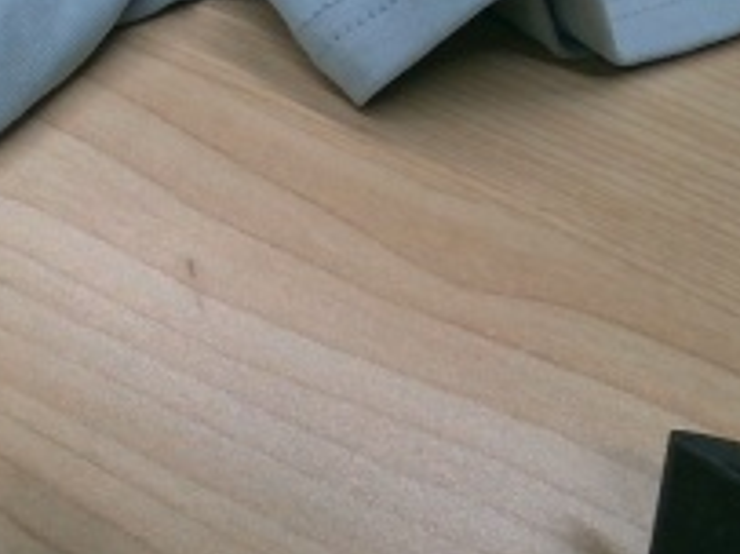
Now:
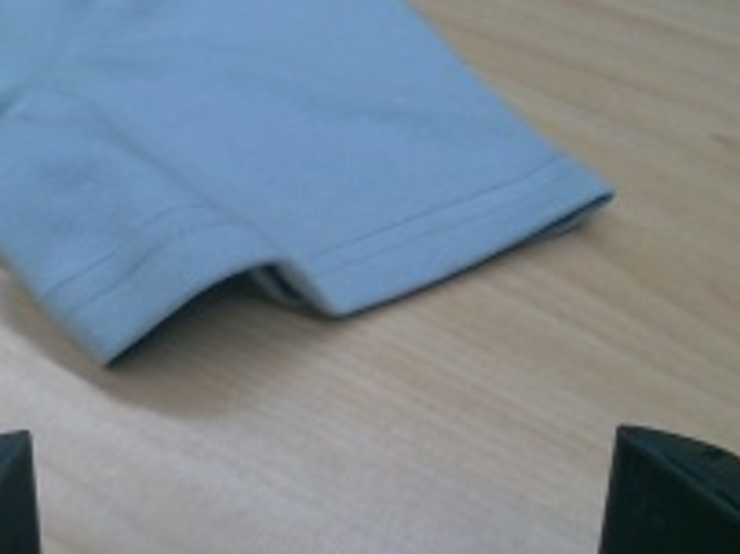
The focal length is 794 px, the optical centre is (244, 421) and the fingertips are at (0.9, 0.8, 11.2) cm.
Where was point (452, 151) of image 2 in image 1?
out of view
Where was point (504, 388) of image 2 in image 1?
out of view
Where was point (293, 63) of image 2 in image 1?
out of view
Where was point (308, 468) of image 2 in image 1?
[587, 215]
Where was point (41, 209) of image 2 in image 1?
out of view
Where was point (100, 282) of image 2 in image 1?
[368, 3]
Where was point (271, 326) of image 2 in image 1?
[539, 79]
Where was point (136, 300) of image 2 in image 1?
[409, 22]
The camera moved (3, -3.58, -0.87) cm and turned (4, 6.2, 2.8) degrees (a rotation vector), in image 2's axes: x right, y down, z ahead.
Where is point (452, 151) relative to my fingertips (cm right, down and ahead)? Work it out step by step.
Match in image 1: out of view, so can't triangulate
Depth ≈ 19.7 cm
Right of the camera = (x - centre x) · depth / focal length = (452 - 244) · 19.7 / 794 = 5.2 cm
Down from the camera = (y - centre y) · depth / focal length = (151 - 421) · 19.7 / 794 = -6.7 cm
Offset = (right, down, depth) - fingertips = (5.2, -6.7, 19.7) - (0.9, 0.8, 11.2) = (4.3, -7.5, 8.5) cm
Between the fingers? no
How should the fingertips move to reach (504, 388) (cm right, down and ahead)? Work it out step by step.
Match in image 1: out of view, so can't triangulate
Depth ≈ 16.1 cm
Right of the camera = (x - centre x) · depth / focal length = (504 - 244) · 16.1 / 794 = 5.3 cm
Down from the camera = (y - centre y) · depth / focal length = (388 - 421) · 16.1 / 794 = -0.7 cm
Offset = (right, down, depth) - fingertips = (5.3, -0.7, 16.1) - (0.9, 0.8, 11.2) = (4.4, -1.5, 4.9) cm
Between the fingers? no
